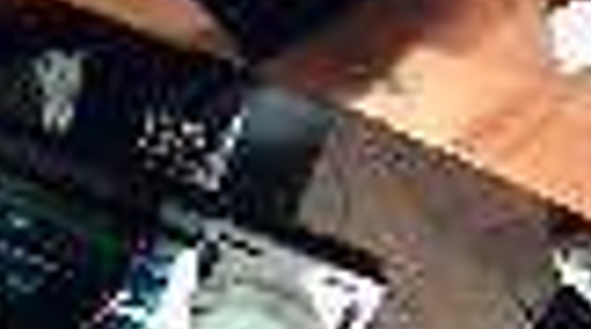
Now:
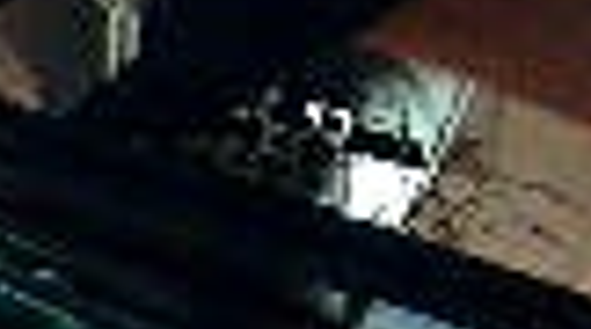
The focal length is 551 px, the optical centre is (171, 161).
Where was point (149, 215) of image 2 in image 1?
[93, 169]
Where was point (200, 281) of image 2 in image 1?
[116, 212]
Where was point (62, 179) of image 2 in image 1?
[45, 148]
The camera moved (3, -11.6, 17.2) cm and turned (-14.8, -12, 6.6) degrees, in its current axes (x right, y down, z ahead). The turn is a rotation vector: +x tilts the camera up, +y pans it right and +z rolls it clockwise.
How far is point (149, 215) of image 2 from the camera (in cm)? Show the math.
Match in image 1: (93, 169)
Lens distortion: small
Corrected for the turn = (93, 169) rotated by (14.8, 12, -6.6) degrees = (202, 27)
Disparity in y = 27 - 215 = -188 px
Pixels from centre = 27 - 161 = -134 px
Depth = (focal length * move down - pixels from centre * move ahead) / disparity = (551 * (-11.6) - (-134) * 17.2) / (-188) = (-6391.6 - (-2304.8)) / (-188) = -4086.8 / (-188) = 21.7 cm
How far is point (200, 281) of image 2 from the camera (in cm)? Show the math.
Match in image 1: (116, 212)
Lens distortion: small
Corrected for the turn = (116, 212) rotated by (14.8, 12, -6.6) degrees = (230, 68)
Disparity in y = 68 - 281 = -213 px
Pixels from centre = 68 - 161 = -93 px
Depth = (focal length * move down - pixels from centre * move ahead) / disparity = (551 * (-11.6) - (-93) * 17.2) / (-213) = (-6391.6 - (-1599.6)) / (-213) = -4792 / (-213) = 22.5 cm
